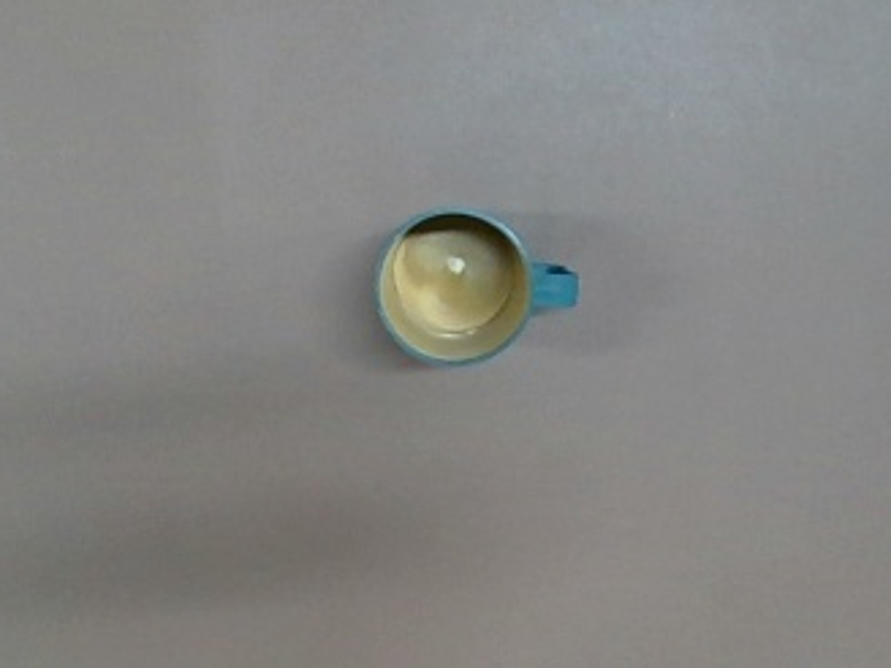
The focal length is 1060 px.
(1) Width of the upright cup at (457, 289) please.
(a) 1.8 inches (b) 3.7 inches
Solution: b
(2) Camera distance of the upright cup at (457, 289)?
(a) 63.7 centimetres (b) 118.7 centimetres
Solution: a
